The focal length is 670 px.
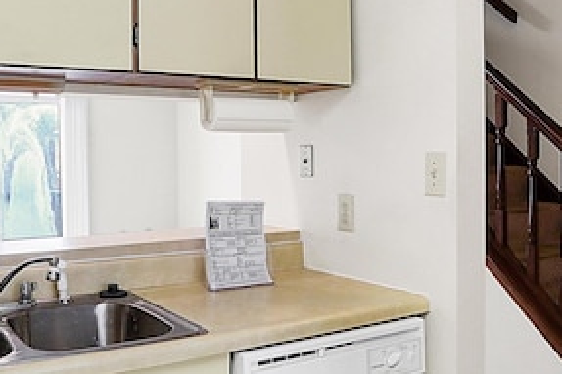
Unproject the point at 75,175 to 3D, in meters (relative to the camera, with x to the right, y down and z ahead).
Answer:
(-1.70, -0.10, 5.43)

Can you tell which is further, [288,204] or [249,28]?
[288,204]

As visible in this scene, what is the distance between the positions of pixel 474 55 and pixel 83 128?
4.20m

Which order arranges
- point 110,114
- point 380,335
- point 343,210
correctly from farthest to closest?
point 110,114 → point 343,210 → point 380,335

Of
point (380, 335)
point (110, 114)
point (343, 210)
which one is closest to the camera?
point (380, 335)

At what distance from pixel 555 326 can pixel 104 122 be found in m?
3.98

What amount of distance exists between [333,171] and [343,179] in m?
0.06

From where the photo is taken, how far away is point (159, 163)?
570 centimetres

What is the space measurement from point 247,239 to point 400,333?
1.87ft

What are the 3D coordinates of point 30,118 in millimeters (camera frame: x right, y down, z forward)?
(-2092, -572, 5446)

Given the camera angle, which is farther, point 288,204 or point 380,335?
point 288,204

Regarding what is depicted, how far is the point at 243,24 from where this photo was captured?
195cm

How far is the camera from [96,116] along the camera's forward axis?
5.53 metres

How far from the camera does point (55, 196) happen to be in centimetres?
551

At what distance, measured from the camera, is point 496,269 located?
9.36 feet

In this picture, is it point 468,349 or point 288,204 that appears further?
point 288,204

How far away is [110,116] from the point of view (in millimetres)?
5550

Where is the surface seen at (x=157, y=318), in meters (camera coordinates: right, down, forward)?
(-0.32, 0.34, 1.73)

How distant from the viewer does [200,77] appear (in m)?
1.91

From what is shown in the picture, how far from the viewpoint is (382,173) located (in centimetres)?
207

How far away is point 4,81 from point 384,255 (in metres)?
1.23

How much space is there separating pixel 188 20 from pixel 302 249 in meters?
0.94

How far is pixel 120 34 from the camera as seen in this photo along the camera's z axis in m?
1.75
